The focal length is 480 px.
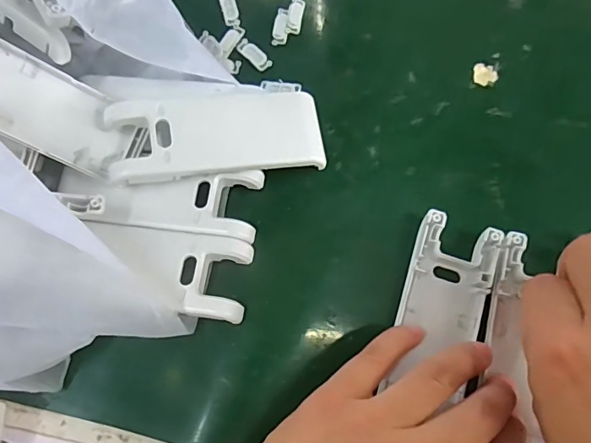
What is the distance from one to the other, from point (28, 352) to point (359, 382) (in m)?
0.14

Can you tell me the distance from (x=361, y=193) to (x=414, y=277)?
0.05 metres

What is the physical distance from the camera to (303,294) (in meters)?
0.23

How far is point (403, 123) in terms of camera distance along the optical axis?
26.6 centimetres

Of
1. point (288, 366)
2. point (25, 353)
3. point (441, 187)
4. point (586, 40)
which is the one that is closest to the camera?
point (25, 353)

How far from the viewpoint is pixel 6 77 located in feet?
0.70

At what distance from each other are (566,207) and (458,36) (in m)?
0.11

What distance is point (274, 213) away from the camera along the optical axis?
0.24 meters

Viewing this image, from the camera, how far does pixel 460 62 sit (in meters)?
0.28

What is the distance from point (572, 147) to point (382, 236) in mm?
119

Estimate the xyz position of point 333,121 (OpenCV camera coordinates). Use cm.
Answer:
(1.9, -5.1, 25.5)

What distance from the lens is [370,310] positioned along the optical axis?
231 mm

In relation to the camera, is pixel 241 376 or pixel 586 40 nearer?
pixel 241 376

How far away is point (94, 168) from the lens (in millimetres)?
231

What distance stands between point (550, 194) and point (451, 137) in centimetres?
6.0

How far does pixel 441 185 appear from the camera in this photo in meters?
0.26

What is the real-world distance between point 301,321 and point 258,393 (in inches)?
1.62

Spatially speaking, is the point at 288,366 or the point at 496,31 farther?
the point at 496,31

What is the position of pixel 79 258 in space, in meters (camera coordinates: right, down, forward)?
(-0.090, 0.016, 0.194)

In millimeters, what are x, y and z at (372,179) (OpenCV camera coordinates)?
(39, -21, 251)

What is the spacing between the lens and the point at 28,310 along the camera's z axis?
0.19m

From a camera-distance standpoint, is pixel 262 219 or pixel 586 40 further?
pixel 586 40

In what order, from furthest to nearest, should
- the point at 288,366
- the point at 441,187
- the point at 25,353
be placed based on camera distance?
the point at 441,187
the point at 288,366
the point at 25,353
